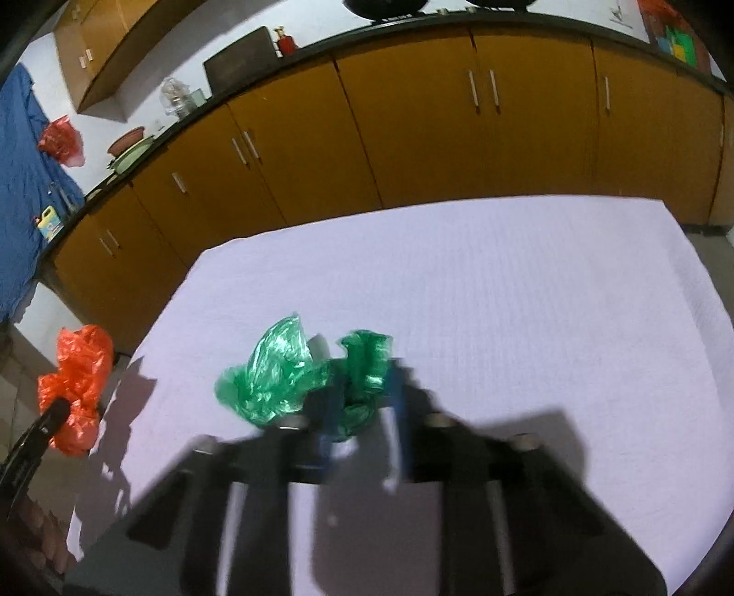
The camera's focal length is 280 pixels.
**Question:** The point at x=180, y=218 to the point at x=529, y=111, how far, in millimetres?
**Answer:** 1436 mm

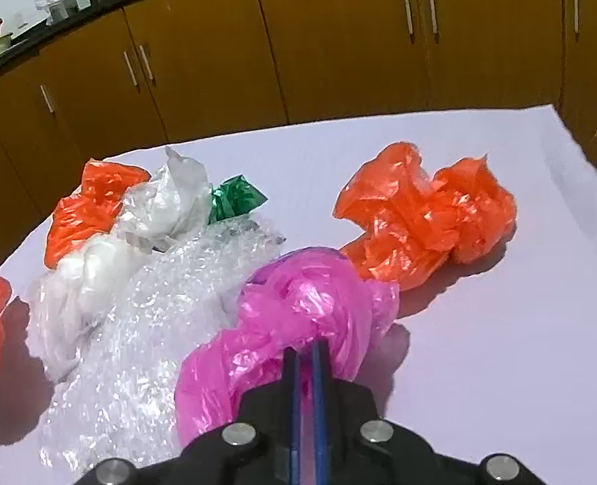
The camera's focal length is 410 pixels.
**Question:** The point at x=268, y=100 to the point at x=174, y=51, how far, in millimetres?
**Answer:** 301 mm

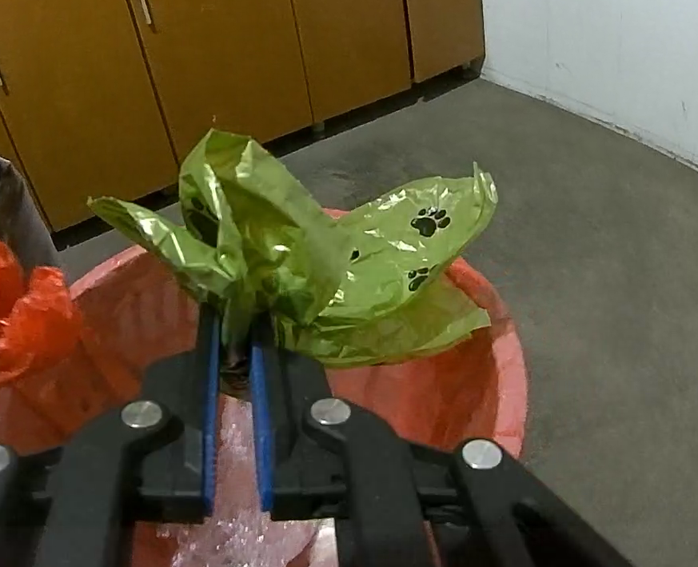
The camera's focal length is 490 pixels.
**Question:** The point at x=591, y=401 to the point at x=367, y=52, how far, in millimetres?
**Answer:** 1109 mm

